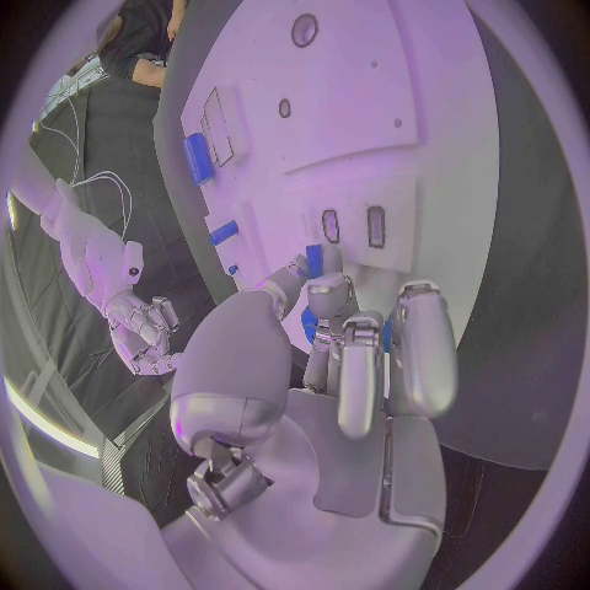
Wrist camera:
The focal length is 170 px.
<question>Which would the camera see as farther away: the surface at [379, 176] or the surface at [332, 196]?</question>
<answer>surface at [332, 196]</answer>
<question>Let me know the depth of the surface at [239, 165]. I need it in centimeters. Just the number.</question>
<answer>17</answer>
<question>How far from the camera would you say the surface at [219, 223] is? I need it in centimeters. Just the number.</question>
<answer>25</answer>
